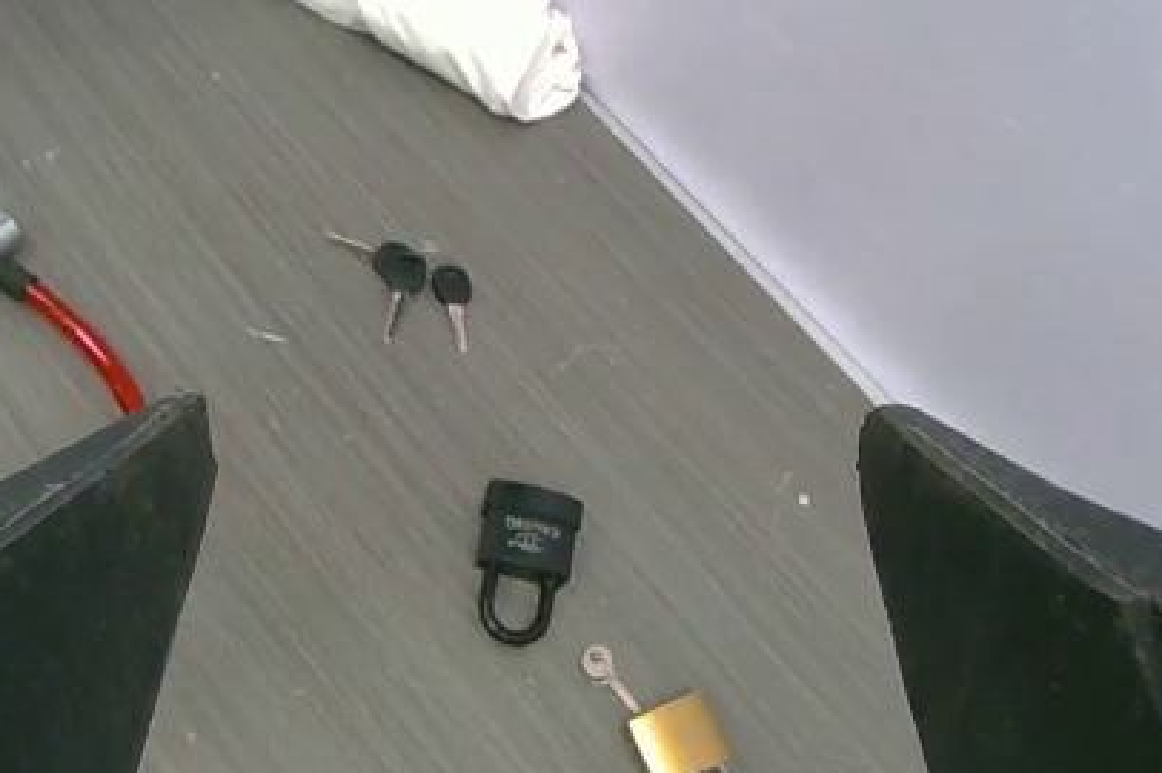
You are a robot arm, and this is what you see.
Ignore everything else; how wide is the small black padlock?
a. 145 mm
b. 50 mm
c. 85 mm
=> b
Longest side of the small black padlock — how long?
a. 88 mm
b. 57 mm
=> a
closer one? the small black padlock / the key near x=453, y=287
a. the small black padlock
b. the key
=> a
